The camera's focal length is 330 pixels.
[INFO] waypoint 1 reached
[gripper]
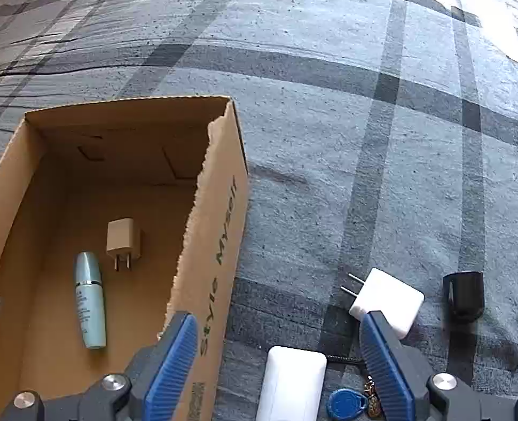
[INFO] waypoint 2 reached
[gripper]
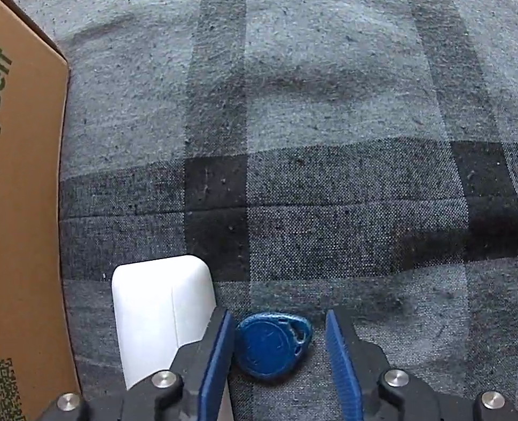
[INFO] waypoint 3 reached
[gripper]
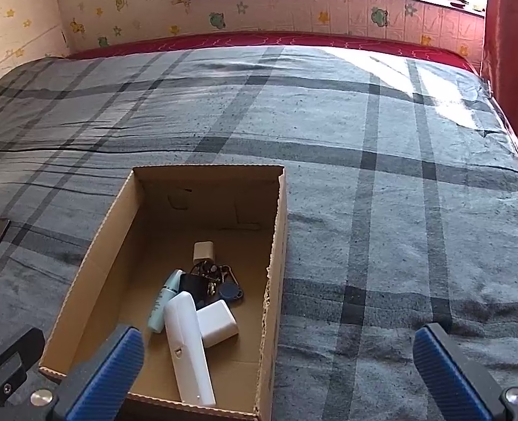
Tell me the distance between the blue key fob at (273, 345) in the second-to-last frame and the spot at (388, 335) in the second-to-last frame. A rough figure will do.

Going straight from the blue key fob at (273, 345) in the second-to-last frame to the spot at (388, 335) in the second-to-last frame covers 4 centimetres.

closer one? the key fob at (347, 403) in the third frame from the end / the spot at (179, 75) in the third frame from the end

Of the key fob at (347, 403) in the third frame from the end and the spot at (179, 75) in the third frame from the end, the camera is closer to the key fob at (347, 403) in the third frame from the end.

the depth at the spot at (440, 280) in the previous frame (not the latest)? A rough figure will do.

The camera sees the spot at (440, 280) in the previous frame (not the latest) at a depth of 11 centimetres.

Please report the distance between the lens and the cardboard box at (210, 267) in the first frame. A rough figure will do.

Measured from the camera, the cardboard box at (210, 267) in the first frame is 20 centimetres away.

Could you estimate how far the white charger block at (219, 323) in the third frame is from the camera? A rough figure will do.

The z-distance from the camera to the white charger block at (219, 323) in the third frame is 35 centimetres.

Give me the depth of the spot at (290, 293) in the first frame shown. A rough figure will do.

The spot at (290, 293) in the first frame shown sits 27 centimetres from the camera.

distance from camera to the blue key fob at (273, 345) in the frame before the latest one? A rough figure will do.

The blue key fob at (273, 345) in the frame before the latest one lies at roughly 12 centimetres from the camera.

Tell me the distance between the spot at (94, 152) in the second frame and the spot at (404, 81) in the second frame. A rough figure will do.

distance from the spot at (94, 152) in the second frame to the spot at (404, 81) in the second frame is roughly 16 centimetres

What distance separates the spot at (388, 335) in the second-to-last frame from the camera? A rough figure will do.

Along the camera's viewing axis, the spot at (388, 335) in the second-to-last frame is 11 centimetres out.

